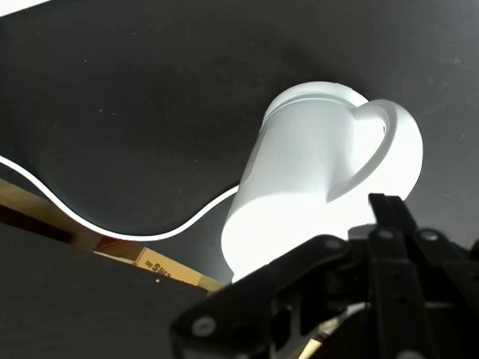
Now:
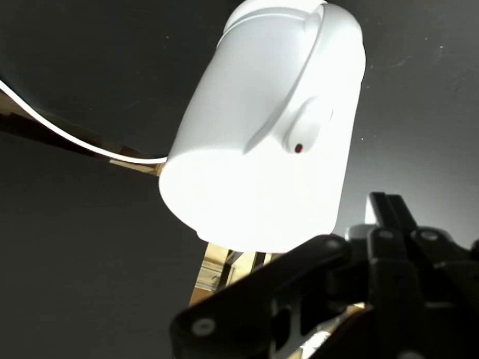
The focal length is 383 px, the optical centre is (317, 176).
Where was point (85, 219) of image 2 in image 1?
[74, 312]
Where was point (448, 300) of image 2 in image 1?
on the gripper
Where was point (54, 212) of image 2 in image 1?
[45, 304]
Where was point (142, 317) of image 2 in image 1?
out of view
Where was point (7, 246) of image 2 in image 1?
out of view
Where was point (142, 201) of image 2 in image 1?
[132, 295]
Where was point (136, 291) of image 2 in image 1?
out of view
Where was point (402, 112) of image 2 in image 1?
hidden
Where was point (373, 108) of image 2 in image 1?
hidden
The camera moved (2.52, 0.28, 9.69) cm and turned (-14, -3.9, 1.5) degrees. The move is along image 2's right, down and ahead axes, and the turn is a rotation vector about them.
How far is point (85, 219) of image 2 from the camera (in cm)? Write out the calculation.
Same point in image 1: (74, 312)
Lens distortion: small
Without the rotation = (74, 312) rotated by (14, 3.9, -1.5) degrees = (123, 215)
Shift in x = 123 - 85 = 38 px
Pixels from centre = 123 - 317 = -194 px
Depth = (focal length * move right - pixels from centre * move ahead) / shift = (383 * 2.52 - (-194) * 9.69) / 38 = (965.16 - (-1879.86)) / 38 = 2845.02 / 38 = 74.9 cm
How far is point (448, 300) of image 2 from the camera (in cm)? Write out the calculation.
Same point in image 1: it moves with the camera, so can't triangulate
Depth: about 10.0 cm
